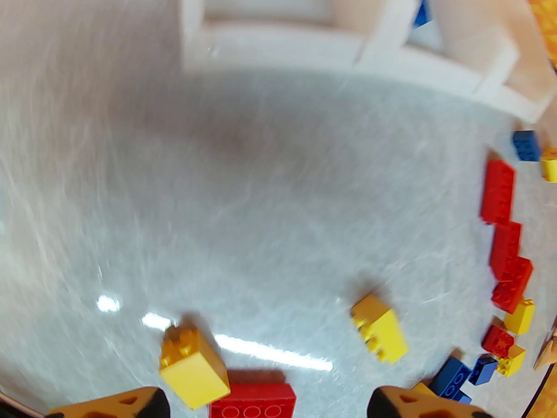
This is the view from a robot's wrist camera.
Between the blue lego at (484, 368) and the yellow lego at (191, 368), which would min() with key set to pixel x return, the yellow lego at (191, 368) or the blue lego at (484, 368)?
the yellow lego
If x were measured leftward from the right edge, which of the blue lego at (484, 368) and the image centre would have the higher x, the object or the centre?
the centre
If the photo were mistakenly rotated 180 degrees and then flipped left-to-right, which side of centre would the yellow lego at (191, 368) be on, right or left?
left
